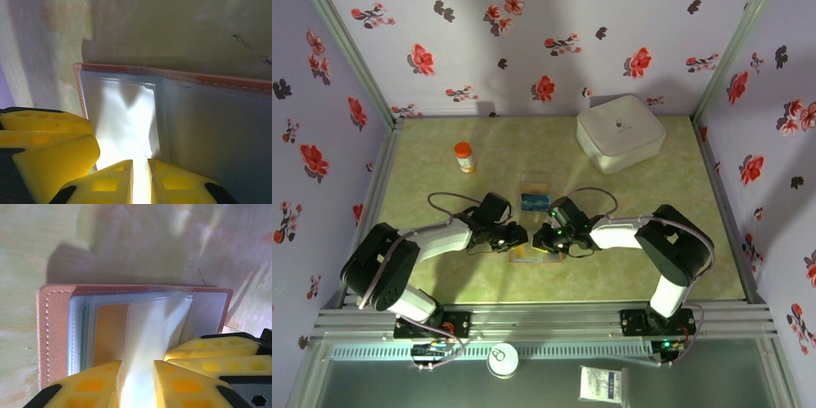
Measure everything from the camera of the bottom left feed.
how far between the open card holder @ column 44, row 331 and the table @ column 127, row 238
(Unit: millimeters) -> About 61 millimeters
distance from camera to the table @ column 127, row 238? (Unit: millimeters) -> About 88 millimeters
Let me know whether the open card holder @ column 44, row 331 is farther from the camera than 50 millimeters. Return a boolean. -> True
I wonder if the spot at column 9, row 241 is further away from the camera than the orange-yellow card @ column 109, row 331. Return a boolean. -> False
the depth at the spot at column 239, row 382? (Unit: millimeters) -> About 80 millimeters
Find the depth of the spot at column 110, row 218. (Unit: millimeters) -> About 80 millimeters
